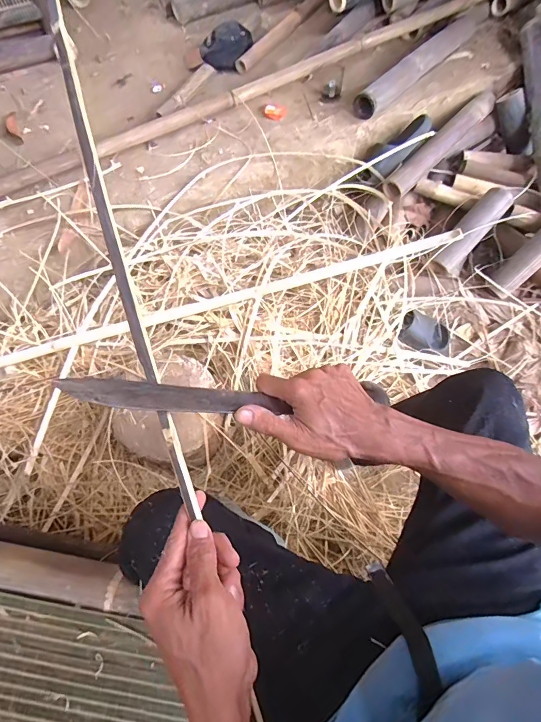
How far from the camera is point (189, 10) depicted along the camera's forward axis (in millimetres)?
1364

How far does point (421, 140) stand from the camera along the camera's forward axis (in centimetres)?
110.7

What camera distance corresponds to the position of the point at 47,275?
3.384ft

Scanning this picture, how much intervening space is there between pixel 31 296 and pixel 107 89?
747 mm

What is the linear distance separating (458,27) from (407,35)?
156mm

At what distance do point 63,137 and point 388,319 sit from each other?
1148mm

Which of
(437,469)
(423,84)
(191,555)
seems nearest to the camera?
(191,555)

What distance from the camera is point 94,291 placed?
3.565 feet

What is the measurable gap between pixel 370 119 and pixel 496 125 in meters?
0.473

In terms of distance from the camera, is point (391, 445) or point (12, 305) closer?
point (391, 445)

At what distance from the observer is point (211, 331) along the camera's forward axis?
3.332 ft

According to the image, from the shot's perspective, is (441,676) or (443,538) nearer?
(441,676)

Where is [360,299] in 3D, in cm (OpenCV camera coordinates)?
(25.3, -17.2, 108.6)

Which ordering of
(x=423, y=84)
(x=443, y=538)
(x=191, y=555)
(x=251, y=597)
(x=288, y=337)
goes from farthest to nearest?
(x=423, y=84)
(x=288, y=337)
(x=443, y=538)
(x=251, y=597)
(x=191, y=555)

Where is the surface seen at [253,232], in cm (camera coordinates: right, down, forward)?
(-5.0, -38.6, 115.3)

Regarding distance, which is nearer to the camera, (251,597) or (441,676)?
(441,676)

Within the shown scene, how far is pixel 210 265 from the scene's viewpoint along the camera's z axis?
3.537 feet

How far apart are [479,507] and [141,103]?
144.1 cm

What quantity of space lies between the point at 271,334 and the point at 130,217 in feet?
1.688

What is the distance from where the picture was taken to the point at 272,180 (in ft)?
3.762

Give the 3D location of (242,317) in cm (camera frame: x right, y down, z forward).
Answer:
(-7.4, -11.6, 102.5)

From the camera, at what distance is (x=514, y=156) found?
4.141 feet

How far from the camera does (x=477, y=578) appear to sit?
18.83 inches
